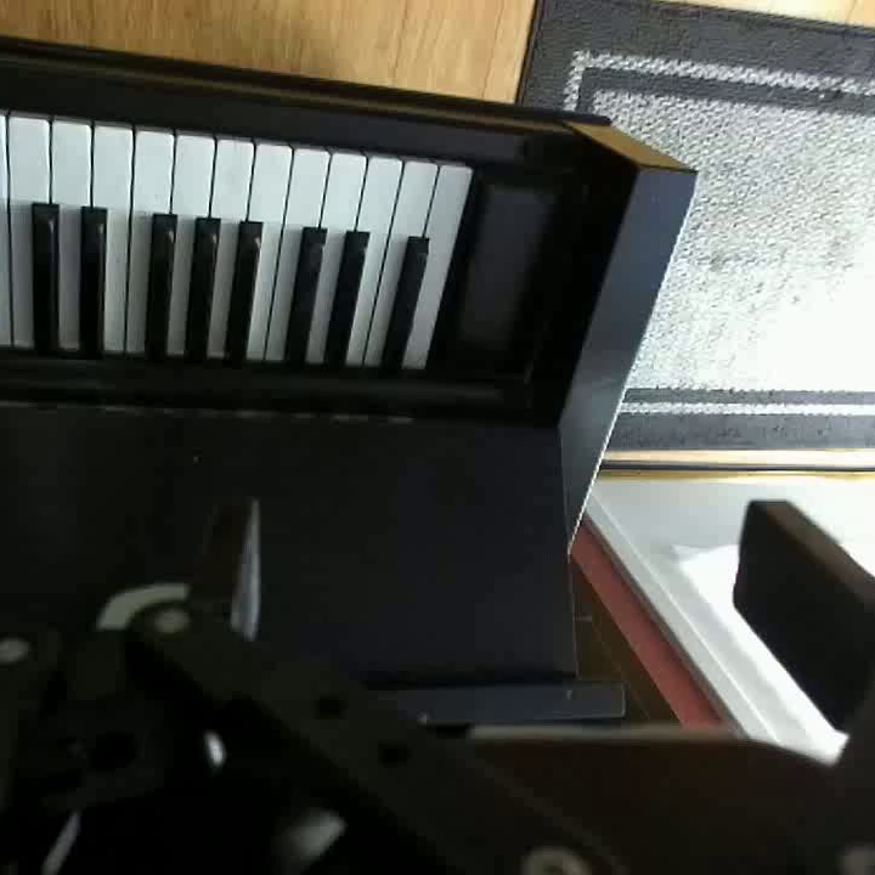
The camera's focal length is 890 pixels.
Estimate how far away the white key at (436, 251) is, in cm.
60.1
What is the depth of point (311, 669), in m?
0.099
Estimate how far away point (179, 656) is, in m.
0.109
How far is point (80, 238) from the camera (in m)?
0.542
